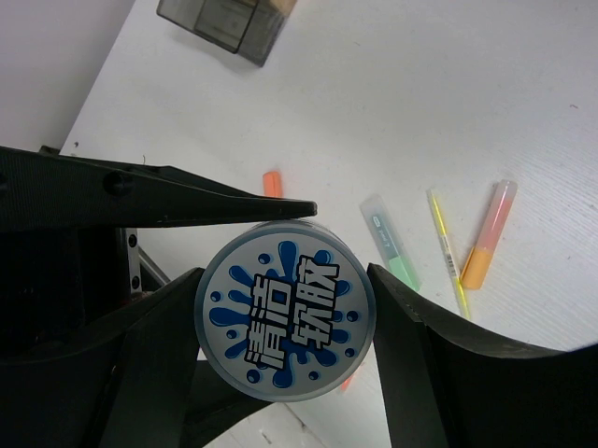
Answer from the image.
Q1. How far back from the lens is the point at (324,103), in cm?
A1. About 47.0 cm.

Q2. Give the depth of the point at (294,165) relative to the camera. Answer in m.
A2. About 0.485 m.

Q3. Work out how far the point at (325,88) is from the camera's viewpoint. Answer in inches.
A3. About 18.5 in.

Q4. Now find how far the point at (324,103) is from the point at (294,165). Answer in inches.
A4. About 3.5 in.

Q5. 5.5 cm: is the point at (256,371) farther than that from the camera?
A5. Yes.

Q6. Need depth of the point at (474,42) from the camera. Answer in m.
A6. About 0.401 m.

